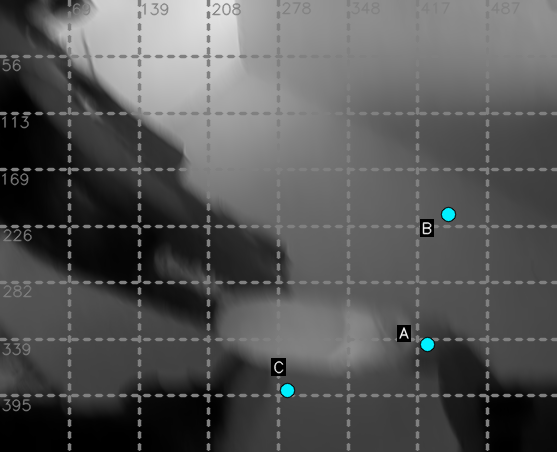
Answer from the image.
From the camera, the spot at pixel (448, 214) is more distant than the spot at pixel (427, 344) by 0.16 metres.
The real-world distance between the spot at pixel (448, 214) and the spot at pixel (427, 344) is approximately 0.17 metres.
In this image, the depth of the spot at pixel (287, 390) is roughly 0.24 metres.
